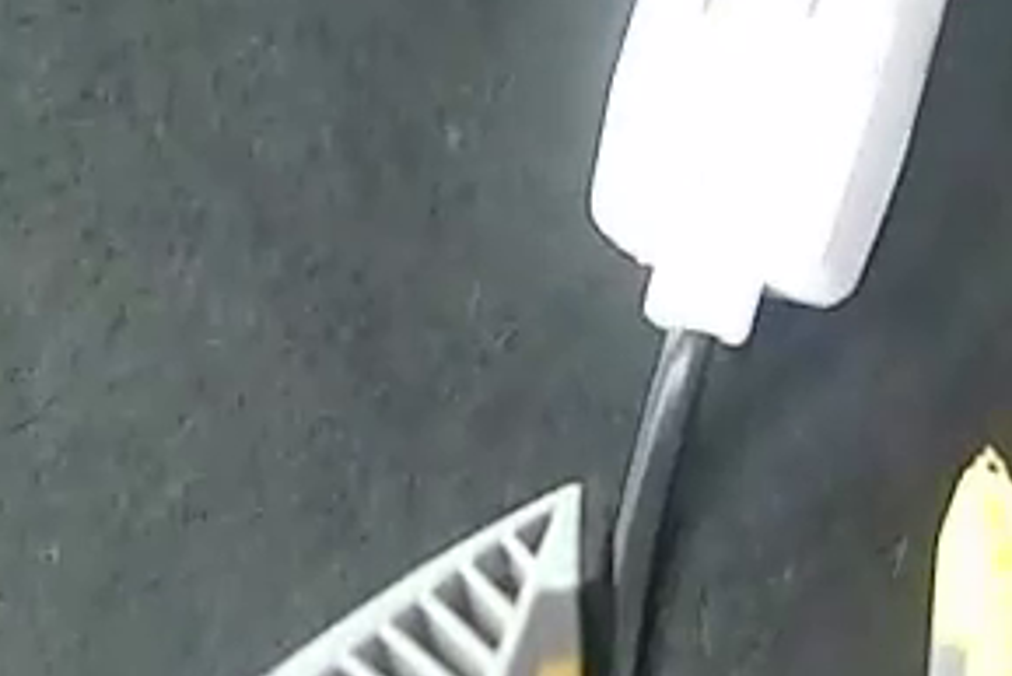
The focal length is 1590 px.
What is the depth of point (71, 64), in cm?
23.7
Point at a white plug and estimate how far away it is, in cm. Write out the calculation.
Pixel: (786, 26)
Edges: (624, 39), (911, 117)
Size in pixels = √((911 - 624)² + (117 - 39)²) = 297 px
Actual size ≈ 3.4 cm
Distance from the camera = focal length · actual size / size in pixels = 1590 · 3.4 / 297 = 18.2 cm
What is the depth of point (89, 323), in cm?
21.8
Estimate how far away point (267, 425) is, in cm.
20.3
